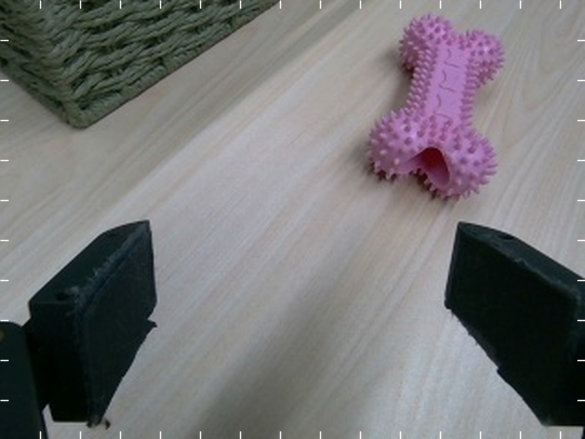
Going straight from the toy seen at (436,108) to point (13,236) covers 20cm.
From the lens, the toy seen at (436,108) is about 19cm away.
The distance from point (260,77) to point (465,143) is 12cm.
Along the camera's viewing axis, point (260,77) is 23cm out.
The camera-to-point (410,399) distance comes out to 15cm.
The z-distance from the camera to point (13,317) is 14cm.
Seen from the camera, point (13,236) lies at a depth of 16cm.
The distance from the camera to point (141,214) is 17cm.
